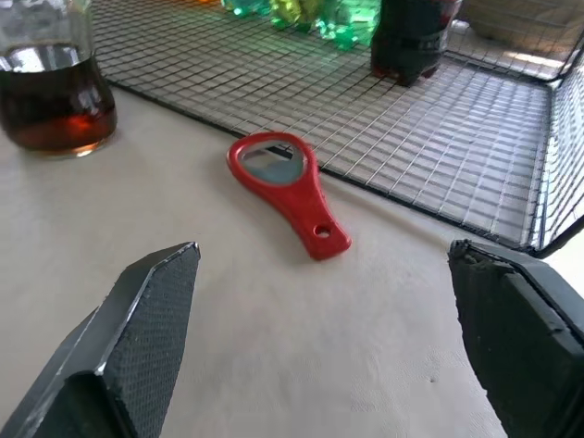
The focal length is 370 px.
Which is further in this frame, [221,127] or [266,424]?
[221,127]

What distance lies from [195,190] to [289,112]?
10.1 cm

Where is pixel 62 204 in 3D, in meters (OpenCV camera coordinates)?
(-0.109, -0.007, 0.172)

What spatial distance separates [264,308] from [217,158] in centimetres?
10.0

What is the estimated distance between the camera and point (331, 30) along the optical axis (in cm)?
35.5

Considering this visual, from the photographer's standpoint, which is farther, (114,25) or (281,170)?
(114,25)

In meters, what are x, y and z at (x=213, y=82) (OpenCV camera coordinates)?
(-0.059, -0.102, 0.275)

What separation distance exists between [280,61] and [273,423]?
0.946 ft

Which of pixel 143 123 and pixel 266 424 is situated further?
pixel 143 123

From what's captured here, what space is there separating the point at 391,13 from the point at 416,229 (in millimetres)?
192

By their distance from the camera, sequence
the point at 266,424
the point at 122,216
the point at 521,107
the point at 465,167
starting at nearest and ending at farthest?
the point at 266,424 → the point at 122,216 → the point at 465,167 → the point at 521,107

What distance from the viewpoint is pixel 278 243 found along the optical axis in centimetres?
16.5

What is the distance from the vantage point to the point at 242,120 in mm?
237

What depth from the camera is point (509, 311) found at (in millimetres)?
72

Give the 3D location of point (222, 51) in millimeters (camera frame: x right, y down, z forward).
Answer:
(-61, -148, 323)

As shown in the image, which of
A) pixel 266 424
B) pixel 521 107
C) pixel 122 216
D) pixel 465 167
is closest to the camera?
pixel 266 424

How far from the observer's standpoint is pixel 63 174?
0.188 metres

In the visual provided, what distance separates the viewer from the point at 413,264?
16.2 centimetres

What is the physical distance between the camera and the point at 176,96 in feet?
0.835

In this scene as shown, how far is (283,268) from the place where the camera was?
0.155m

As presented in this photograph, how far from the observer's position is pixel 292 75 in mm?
301

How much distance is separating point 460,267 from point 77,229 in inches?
6.04

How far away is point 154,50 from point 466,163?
26.5 centimetres
